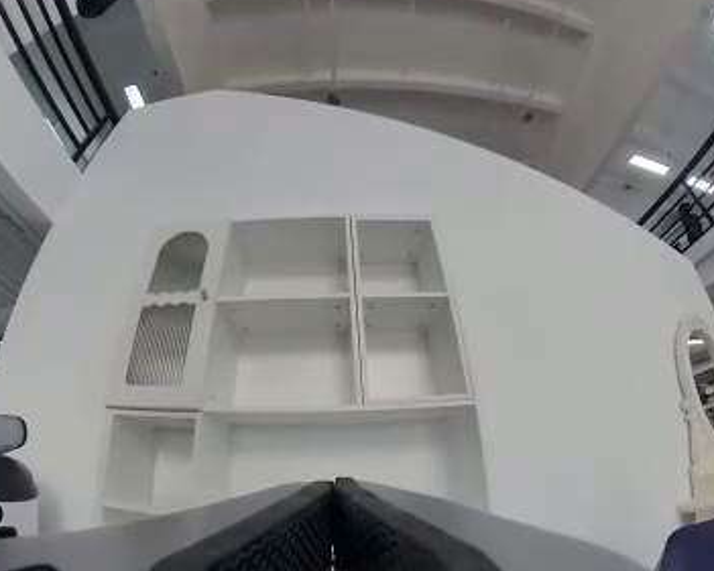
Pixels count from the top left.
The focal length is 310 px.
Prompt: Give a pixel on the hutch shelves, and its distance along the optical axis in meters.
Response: <295, 346>, 1.00 meters

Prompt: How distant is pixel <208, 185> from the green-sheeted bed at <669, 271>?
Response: Not visible

